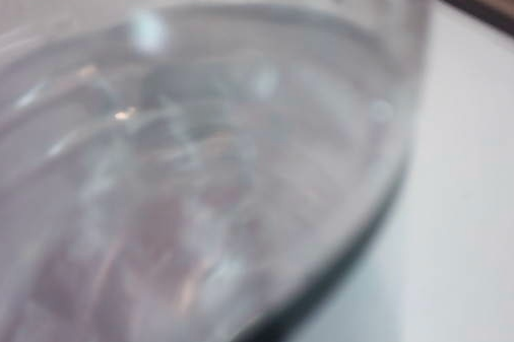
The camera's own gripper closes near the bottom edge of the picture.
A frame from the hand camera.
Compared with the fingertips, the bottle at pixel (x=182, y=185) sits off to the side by 2.2 in to the left.
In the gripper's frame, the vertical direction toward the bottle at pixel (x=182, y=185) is down.
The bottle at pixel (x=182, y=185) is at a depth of 9.0 in.
